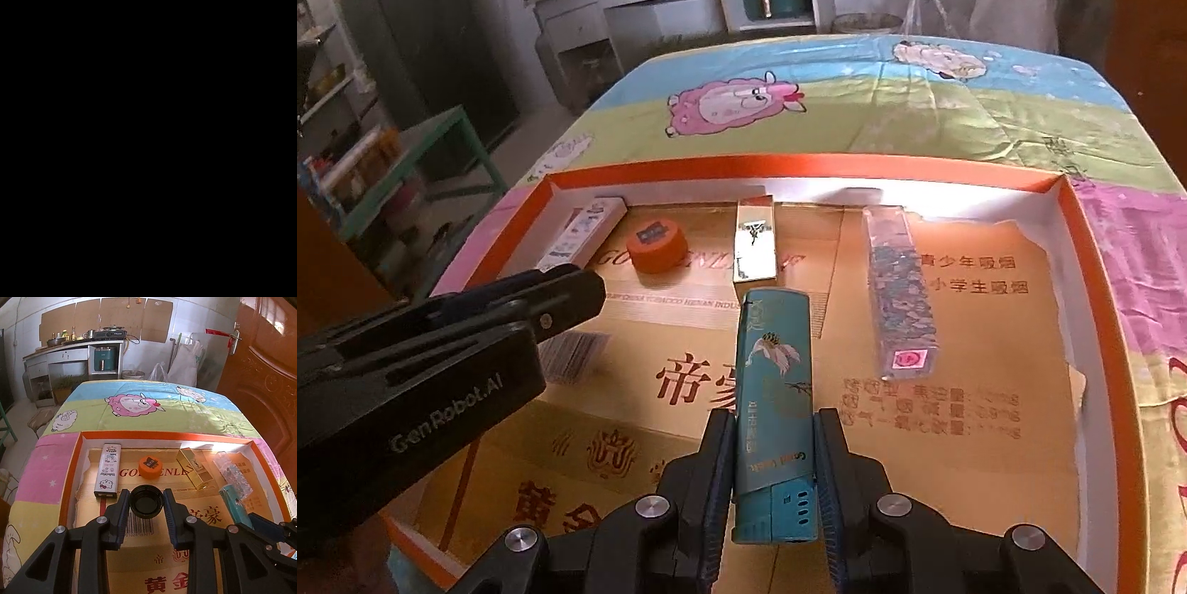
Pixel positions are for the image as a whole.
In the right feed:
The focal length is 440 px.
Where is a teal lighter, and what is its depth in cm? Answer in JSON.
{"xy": [774, 411], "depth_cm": 12.0}
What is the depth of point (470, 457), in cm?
16.1
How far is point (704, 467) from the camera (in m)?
0.093
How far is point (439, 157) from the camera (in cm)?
179.4
